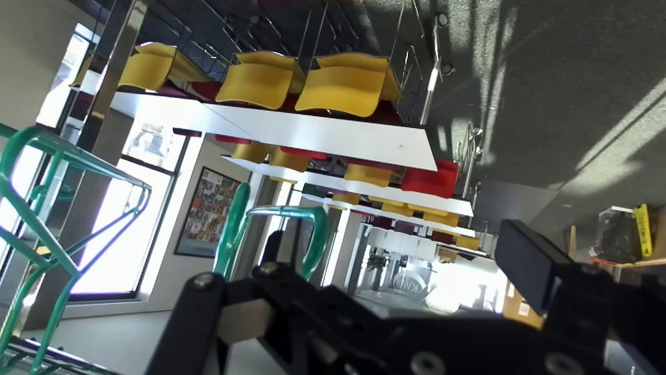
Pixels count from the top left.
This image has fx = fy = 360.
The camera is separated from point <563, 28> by 192.7 cm.
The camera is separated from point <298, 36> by 264.5 cm.
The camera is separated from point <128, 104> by 313.0 cm.
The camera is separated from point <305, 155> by 324.1 cm.
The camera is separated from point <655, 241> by 426.3 cm.
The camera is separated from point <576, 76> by 229.8 cm.
